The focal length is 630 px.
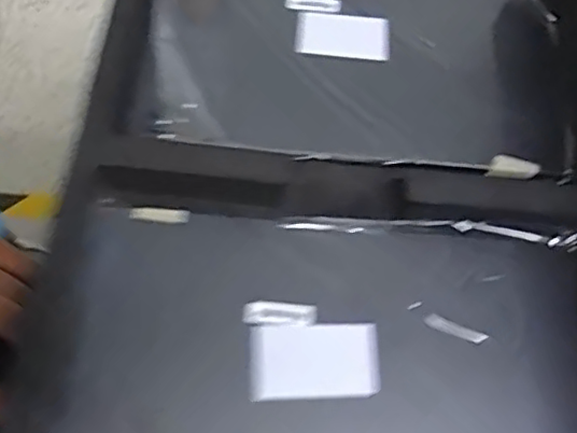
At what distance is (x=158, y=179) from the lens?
1.101 feet

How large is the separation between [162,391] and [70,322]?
0.189ft

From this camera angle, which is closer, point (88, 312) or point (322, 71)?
point (88, 312)

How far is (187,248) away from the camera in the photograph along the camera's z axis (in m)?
0.327

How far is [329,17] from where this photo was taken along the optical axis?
408 millimetres

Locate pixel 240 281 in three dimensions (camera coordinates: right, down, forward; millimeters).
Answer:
(-25, 34, 319)

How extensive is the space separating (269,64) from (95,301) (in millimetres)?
177

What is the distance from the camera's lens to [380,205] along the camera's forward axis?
347mm

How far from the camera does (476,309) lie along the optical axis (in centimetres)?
31.9

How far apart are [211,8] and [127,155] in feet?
0.400

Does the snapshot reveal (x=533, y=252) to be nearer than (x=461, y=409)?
No

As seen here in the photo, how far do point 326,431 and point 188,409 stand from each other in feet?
0.216

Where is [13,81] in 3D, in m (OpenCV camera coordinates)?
(-0.497, -0.240, 1.146)

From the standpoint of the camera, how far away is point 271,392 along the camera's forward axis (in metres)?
0.291

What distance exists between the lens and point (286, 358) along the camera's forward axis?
0.298m

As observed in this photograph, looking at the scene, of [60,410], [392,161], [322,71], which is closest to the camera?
[60,410]

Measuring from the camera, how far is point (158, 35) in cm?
38.3

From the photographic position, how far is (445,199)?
0.342m

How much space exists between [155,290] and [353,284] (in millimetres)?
102

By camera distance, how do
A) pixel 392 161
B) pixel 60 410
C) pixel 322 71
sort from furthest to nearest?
pixel 322 71 → pixel 392 161 → pixel 60 410

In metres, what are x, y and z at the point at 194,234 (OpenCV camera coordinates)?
(-0.050, 0.010, 0.330)

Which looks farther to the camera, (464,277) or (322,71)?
(322,71)

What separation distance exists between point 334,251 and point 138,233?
0.104 metres
